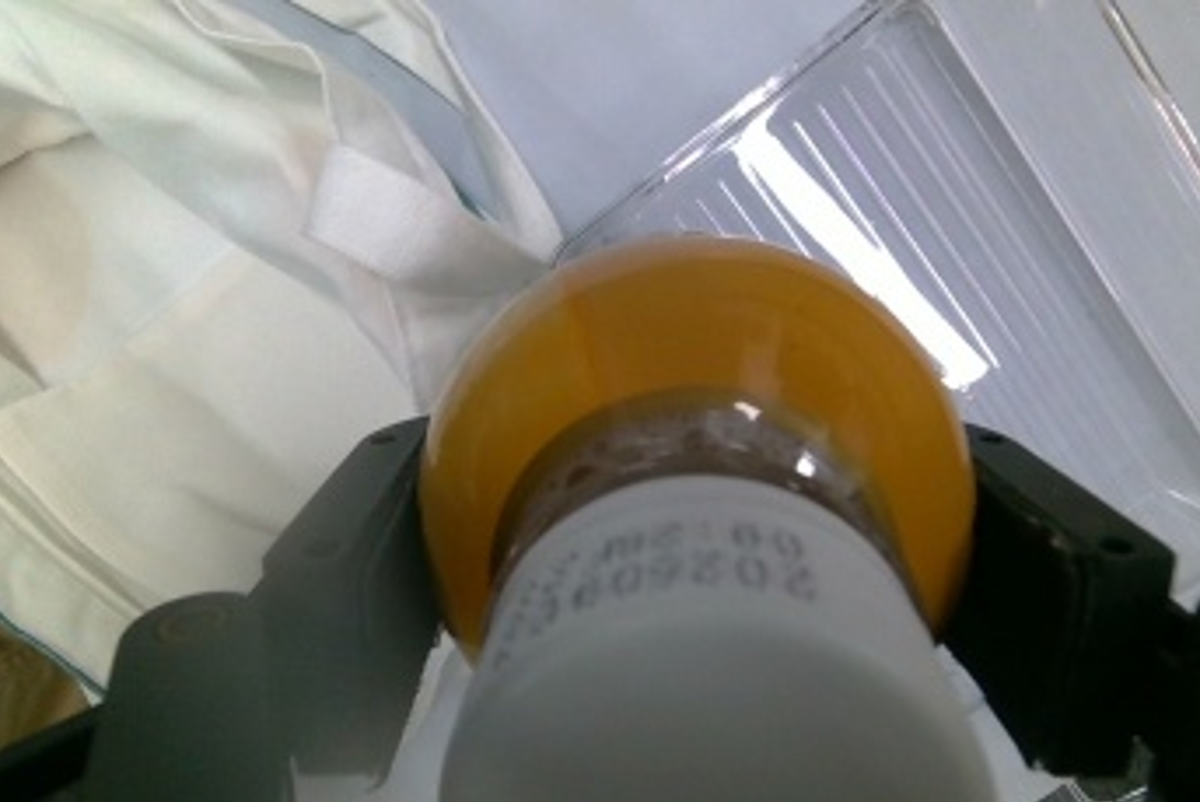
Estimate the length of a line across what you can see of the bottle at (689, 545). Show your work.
Actual size ≈ 6.0 cm
Endpoints: (436, 562), (966, 528)
Apparent size = √((966 − 436)² + (562 − 528)²) = 531 px
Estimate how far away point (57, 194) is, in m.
0.30
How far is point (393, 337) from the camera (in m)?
0.22
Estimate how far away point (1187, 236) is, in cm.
27.1
